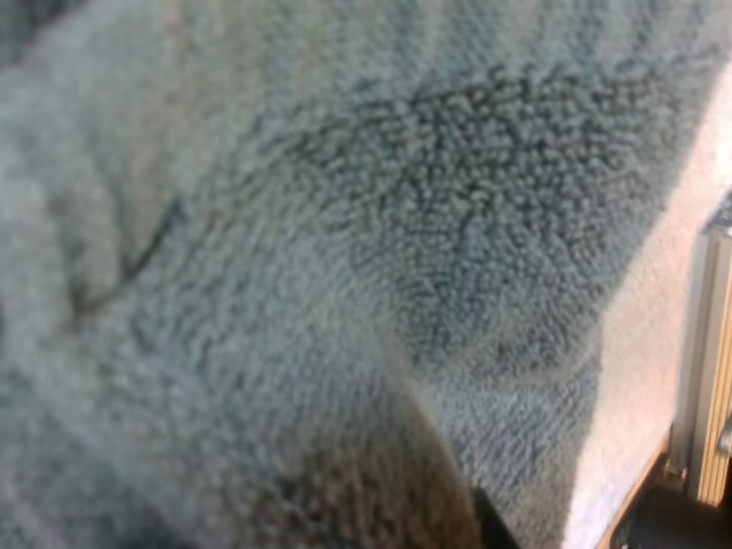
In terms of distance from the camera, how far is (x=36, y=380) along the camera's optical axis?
7.2cm

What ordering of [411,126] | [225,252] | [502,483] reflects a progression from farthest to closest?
[502,483] → [411,126] → [225,252]

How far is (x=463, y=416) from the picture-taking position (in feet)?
0.483

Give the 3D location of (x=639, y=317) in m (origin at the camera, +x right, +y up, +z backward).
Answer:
(0.083, -0.010, -0.225)

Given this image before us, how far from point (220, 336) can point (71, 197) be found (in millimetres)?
25

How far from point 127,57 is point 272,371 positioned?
0.140ft

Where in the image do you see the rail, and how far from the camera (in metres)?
[715,344], 0.387 metres

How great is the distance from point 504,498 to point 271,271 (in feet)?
0.349

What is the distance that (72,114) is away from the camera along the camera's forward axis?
0.230 ft

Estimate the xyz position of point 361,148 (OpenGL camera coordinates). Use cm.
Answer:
(-0.3, 2.0, -10.2)

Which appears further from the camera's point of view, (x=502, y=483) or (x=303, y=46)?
(x=502, y=483)

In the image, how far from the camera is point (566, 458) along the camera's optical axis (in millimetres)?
202

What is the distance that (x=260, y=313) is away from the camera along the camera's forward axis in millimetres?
92

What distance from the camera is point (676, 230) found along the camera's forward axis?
0.768ft

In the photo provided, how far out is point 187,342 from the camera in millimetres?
85

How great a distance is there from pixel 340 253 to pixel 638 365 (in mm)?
168

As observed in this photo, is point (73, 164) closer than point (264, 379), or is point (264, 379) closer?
point (73, 164)

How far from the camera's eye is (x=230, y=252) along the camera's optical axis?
0.286 feet
